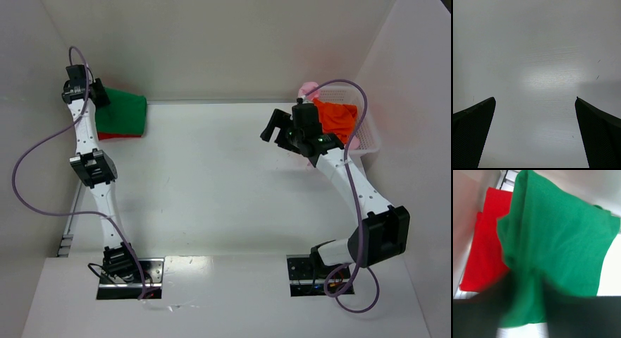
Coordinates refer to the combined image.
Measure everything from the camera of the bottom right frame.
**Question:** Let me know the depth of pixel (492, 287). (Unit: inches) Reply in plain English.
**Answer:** From the viewpoint of this photo, pixel (492, 287) is 3.6in away.

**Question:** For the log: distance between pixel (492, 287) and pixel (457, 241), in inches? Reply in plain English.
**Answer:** distance from pixel (492, 287) to pixel (457, 241) is roughly 6.1in

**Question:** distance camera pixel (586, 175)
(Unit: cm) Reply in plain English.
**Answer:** Looking through the camera, pixel (586, 175) is about 28.2cm away.

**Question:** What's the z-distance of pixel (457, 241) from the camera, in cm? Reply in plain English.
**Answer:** The camera is separated from pixel (457, 241) by 20.9cm.

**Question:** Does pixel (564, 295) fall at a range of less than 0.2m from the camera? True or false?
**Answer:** true

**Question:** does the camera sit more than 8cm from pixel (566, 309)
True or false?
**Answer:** false

